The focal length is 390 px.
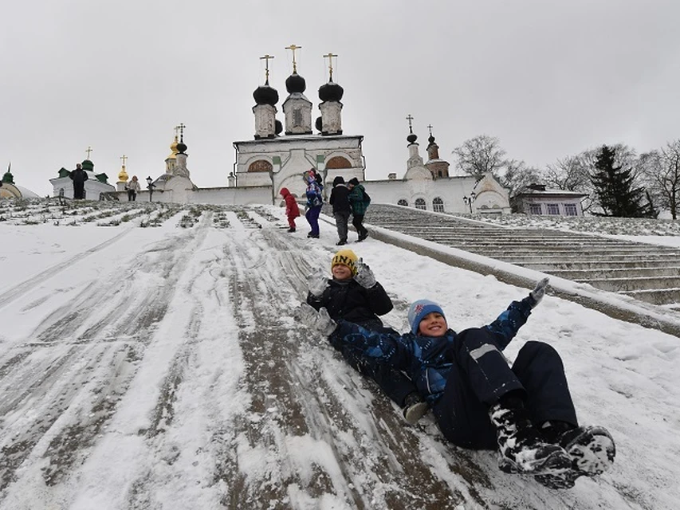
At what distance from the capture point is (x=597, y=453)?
1.57 meters

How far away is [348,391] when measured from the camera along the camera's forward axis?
8.40ft

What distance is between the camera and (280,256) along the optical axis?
22.1 ft

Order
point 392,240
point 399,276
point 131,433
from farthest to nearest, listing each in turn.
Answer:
point 392,240
point 399,276
point 131,433

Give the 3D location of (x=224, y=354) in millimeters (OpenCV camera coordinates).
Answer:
(-885, 756, 2940)

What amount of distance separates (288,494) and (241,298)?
2923 mm

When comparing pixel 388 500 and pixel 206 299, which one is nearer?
pixel 388 500

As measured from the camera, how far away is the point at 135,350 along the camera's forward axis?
2.94 meters

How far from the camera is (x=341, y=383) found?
2657mm

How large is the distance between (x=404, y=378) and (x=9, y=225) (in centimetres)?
904

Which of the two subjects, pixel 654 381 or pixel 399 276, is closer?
pixel 654 381

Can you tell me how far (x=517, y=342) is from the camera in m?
3.31

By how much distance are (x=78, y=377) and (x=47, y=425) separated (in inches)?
20.9

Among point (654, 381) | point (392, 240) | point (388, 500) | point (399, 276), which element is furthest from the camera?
point (392, 240)

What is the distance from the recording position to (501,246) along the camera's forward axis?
7941 millimetres

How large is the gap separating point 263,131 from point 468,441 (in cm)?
4656

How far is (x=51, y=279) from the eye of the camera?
460 centimetres

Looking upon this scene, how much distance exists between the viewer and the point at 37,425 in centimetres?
202

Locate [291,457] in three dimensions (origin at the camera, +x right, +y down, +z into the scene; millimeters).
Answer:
(-239, 982, 1887)

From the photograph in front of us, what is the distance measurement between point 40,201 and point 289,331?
15.8m

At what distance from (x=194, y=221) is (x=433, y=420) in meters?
10.0

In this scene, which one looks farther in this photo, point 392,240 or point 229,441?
point 392,240

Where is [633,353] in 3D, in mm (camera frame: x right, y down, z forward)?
(2241, 754, 3077)
